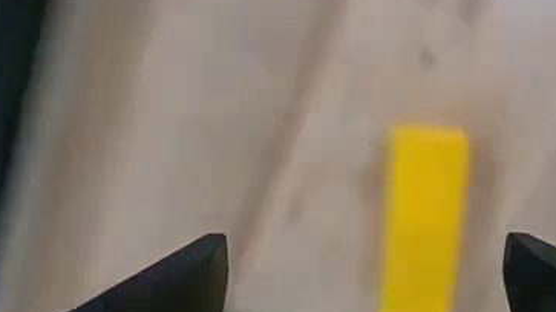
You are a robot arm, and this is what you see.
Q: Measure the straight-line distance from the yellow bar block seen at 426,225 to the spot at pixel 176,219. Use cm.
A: 9.8cm
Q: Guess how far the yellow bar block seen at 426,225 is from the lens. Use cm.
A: 16.7cm
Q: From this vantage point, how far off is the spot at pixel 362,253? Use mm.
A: 191mm
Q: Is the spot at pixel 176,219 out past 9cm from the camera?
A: Yes
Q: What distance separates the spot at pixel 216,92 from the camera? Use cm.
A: 19.0cm
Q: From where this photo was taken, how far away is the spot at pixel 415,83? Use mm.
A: 176mm
